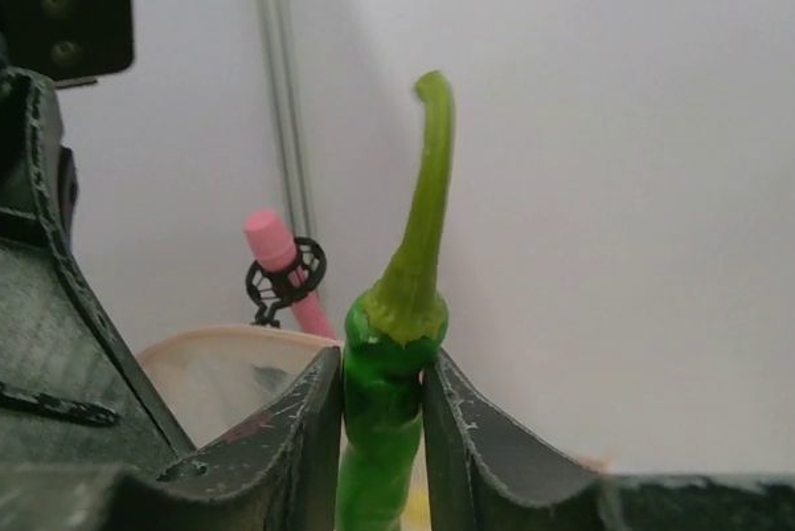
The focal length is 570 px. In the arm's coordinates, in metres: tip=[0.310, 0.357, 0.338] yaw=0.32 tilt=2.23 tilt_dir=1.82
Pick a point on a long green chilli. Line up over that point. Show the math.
Long green chilli: at (397, 314)
Where the gripper would land: (400, 526)
Offset right in the image ~ 0.004 m
Offset up in the image ~ -0.022 m (as if seen from straight overhead; perspective puts the point's pixel above the landing spot)
Image right, in the arm's axes = (cos(yaw), sin(yaw)) = (cos(0.32), sin(0.32)) = (0.949, 0.315)
Image up, in the arm's axes = (-sin(yaw), cos(yaw)) = (-0.315, 0.949)
Move = offset right * image right + offset up * image up = 0.004 * (0.949, 0.315) + (-0.022) * (-0.315, 0.949) = (0.011, -0.020) m
Target = tip + move = (0.310, 0.357) + (0.011, -0.020) = (0.321, 0.337) m
Distance to move = sqrt(0.011**2 + (-0.020)**2) = 0.023 m
Lined up before the move (within 0.02 m)? 0.023 >= 0.02, so no
